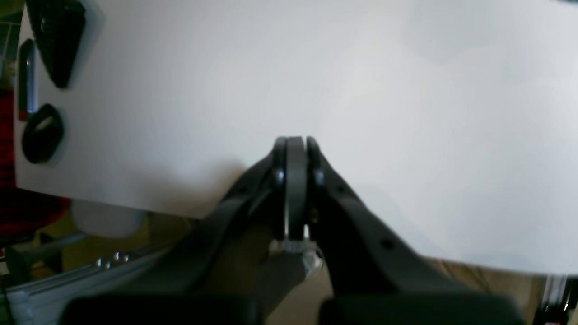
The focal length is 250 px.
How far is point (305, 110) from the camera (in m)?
0.221
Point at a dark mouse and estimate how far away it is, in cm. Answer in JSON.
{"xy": [43, 134], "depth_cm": 32.6}
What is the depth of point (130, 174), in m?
0.306
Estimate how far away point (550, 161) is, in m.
0.142
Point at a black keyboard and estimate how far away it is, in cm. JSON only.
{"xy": [55, 15], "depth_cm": 29.8}
